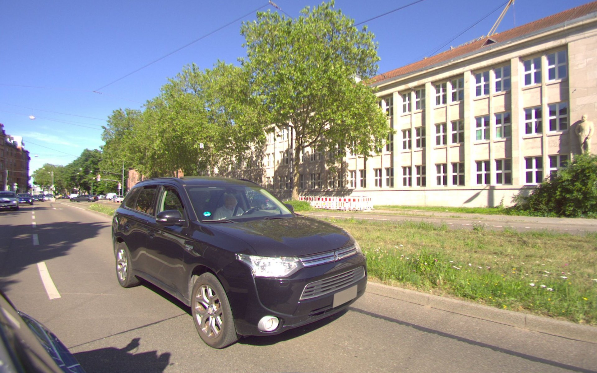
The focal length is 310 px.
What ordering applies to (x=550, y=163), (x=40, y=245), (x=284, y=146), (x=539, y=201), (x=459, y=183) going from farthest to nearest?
(x=284, y=146) → (x=459, y=183) → (x=550, y=163) → (x=539, y=201) → (x=40, y=245)

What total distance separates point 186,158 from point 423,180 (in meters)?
32.3

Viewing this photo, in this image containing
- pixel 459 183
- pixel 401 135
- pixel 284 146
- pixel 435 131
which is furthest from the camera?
pixel 284 146

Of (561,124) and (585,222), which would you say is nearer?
(585,222)

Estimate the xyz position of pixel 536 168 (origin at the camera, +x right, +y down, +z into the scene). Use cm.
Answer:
(2069, -136, 2649)

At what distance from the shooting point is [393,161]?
100ft

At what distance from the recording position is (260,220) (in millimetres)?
4502

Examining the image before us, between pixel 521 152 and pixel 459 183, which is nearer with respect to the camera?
pixel 521 152

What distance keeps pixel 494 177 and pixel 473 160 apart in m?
2.05

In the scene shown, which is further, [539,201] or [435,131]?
[435,131]

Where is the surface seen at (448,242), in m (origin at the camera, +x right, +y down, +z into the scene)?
(4.05, 1.46, 8.11)

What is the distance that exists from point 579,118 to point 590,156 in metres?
5.81

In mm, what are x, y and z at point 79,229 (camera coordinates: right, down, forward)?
(-9710, 1956, 14024)

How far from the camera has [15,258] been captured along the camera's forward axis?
7.59 meters

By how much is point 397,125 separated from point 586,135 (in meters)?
13.9

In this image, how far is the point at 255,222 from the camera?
432 centimetres

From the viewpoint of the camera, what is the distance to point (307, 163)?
4041cm

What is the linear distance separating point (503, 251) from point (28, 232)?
57.4ft

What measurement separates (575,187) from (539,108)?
27.8 ft

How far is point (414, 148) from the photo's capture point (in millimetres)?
29161

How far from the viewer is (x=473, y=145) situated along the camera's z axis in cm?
2515

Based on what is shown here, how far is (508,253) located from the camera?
7.00 metres

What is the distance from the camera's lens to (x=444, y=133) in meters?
29.6
